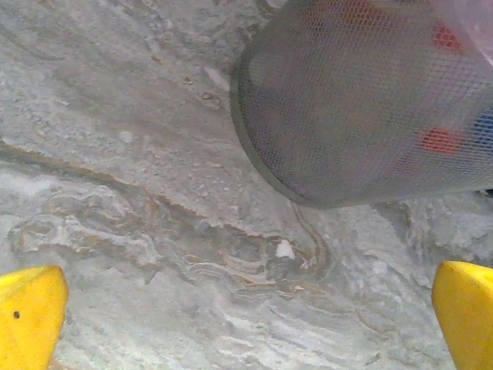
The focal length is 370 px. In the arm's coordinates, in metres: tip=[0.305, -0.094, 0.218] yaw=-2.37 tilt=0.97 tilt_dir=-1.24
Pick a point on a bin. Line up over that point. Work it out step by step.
Bin: at (363, 100)
Where the gripper would land: (92, 293)
Gap right in the image ≈ 0.133 m
Gap up in the image ≈ 0.125 m
Image right, in the arm's axes = (cos(yaw), sin(yaw)) = (cos(-2.37), sin(-2.37)) = (-0.717, -0.697)
Image up, in the arm's axes = (-sin(yaw), cos(yaw)) = (0.697, -0.717)
Move = gap right · image right + gap up · image up = 0.133 · (-0.717, -0.697) + 0.125 · (0.697, -0.717) = (-0.008, -0.182) m
New position = tip + move = (0.305, -0.094) + (-0.008, -0.182) = (0.297, -0.276) m
Length of the move = √((-0.008)² + (-0.182)²) = 0.182 m
Lined up already (within 0.02 m)? 0.182 ≥ 0.02, so no
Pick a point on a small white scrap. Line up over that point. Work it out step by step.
Small white scrap: at (285, 248)
Where the gripper would land: (92, 293)
Gap right in the image ≈ 0.168 m
Gap up in the image ≈ 0.043 m
Image right, in the arm's axes = (cos(yaw), sin(yaw)) = (cos(-2.37), sin(-2.37)) = (-0.717, -0.697)
Image up, in the arm's axes = (-sin(yaw), cos(yaw)) = (0.697, -0.717)
Move = gap right · image right + gap up · image up = 0.168 · (-0.717, -0.697) + 0.043 · (0.697, -0.717) = (-0.090, -0.148) m
New position = tip + move = (0.305, -0.094) + (-0.090, -0.148) = (0.215, -0.242) m
Length of the move = √((-0.090)² + (-0.148)²) = 0.173 m
Lined up already (within 0.02 m)? 0.173 ≥ 0.02, so no
